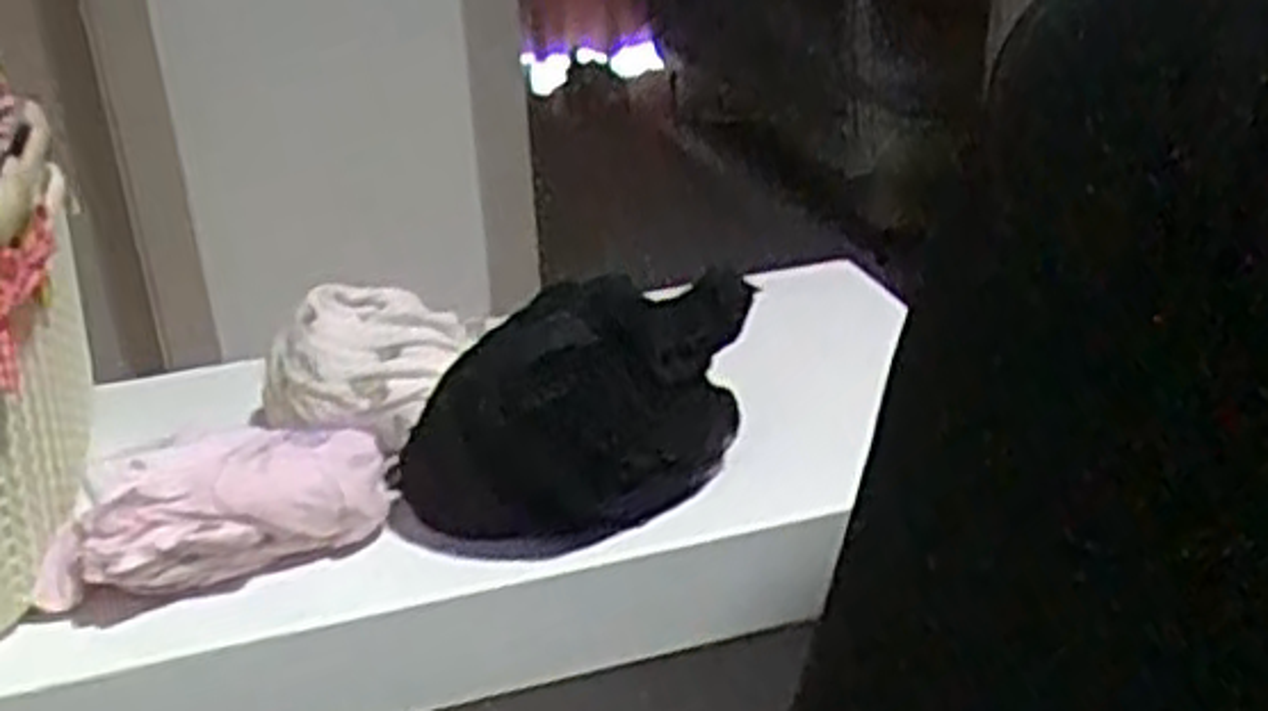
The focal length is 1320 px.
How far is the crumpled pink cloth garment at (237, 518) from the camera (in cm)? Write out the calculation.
Endpoints: (36, 585), (397, 495)
Actual size: about 11.5 cm
Size in pixels = sqrt((397 - 36)^2 + (585 - 495)^2) = 372 px
Distance = focal length * actual size / size in pixels = 1320 * 11.5 / 372 = 40.8 cm
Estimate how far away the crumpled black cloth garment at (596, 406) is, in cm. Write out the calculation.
Endpoints: (409, 432), (736, 432)
Actual size: about 11.0 cm
Size in pixels = 736 - 409 = 327 px
Distance = focal length * actual size / size in pixels = 1320 * 11.0 / 327 = 44.4 cm
